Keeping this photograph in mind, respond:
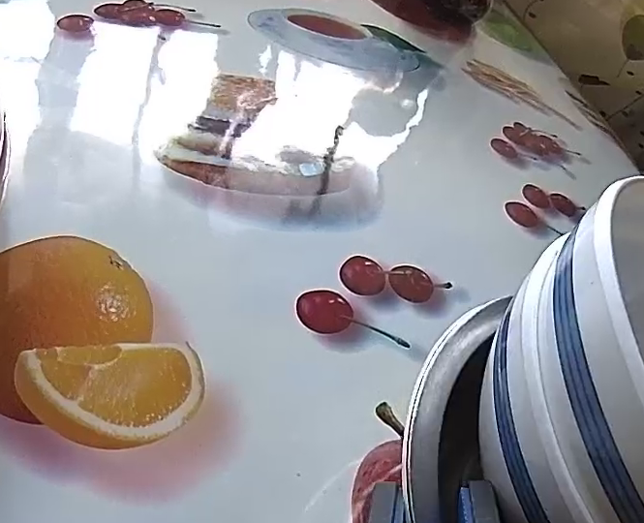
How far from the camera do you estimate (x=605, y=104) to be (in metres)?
0.582

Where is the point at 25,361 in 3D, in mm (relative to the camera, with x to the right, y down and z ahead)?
(-85, 25, 153)

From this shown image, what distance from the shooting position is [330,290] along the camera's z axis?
8.31 inches

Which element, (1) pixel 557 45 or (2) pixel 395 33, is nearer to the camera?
(2) pixel 395 33

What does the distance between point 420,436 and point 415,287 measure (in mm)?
110

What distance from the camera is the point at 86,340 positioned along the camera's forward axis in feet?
0.540

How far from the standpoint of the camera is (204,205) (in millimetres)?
216

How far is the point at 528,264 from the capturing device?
10.46 inches

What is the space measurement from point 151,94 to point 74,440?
15.7 centimetres

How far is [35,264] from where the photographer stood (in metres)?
0.174

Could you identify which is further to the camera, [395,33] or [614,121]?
[614,121]

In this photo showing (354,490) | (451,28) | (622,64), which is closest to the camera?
(354,490)

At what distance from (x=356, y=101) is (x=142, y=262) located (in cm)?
15.9

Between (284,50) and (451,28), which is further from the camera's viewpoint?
(451,28)

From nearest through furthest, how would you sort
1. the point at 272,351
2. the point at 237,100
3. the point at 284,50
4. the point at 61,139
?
the point at 272,351 → the point at 61,139 → the point at 237,100 → the point at 284,50

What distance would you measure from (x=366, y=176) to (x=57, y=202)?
13.2 centimetres

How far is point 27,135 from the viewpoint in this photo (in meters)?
0.207

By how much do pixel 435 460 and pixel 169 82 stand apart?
0.208m

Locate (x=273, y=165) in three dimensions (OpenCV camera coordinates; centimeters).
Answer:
(-2.1, -4.0, 24.4)

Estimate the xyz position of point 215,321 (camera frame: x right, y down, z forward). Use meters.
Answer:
(-0.034, 0.018, 0.185)

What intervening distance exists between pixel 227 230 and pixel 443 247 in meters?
0.093

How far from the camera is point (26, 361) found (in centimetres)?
15.3

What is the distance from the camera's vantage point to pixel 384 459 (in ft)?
0.572
